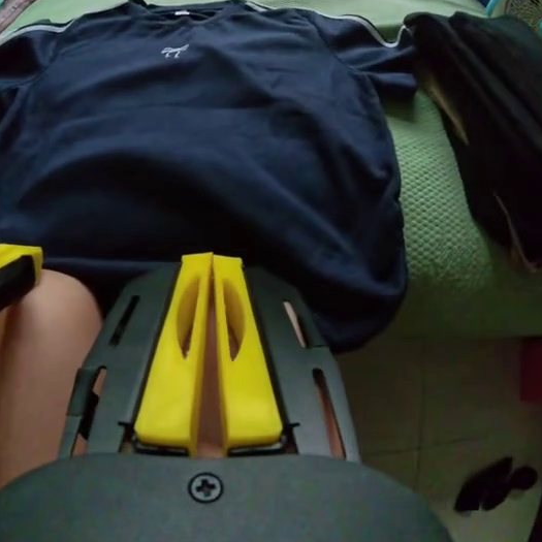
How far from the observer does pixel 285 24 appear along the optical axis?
330mm

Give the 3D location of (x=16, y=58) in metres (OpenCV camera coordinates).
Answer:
(-0.376, -0.339, 0.251)

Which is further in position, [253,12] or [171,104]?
[253,12]

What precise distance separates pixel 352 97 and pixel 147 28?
32.2 cm

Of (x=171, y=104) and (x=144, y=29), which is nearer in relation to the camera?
(x=171, y=104)

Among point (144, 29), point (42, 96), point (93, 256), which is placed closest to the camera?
point (93, 256)

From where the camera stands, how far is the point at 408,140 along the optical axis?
0.927 feet

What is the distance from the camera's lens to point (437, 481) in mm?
589

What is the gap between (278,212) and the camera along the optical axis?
0.750 ft

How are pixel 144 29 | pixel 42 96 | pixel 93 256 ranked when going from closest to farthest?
pixel 93 256
pixel 42 96
pixel 144 29

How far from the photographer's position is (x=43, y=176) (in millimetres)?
230

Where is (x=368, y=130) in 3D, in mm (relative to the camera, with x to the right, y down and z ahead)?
(100, -136, 261)

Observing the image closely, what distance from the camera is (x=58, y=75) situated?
27.1cm

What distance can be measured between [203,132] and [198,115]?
29 mm

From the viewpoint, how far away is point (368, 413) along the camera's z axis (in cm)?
63.6

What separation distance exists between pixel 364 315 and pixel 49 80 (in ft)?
1.58

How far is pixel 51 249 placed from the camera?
0.712ft

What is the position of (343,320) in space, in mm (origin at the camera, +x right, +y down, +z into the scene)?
(57, 38, 221)

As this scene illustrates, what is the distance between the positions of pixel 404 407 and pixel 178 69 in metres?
0.81

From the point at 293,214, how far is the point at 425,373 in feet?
2.19

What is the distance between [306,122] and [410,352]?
0.64m

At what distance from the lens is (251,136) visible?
0.829ft
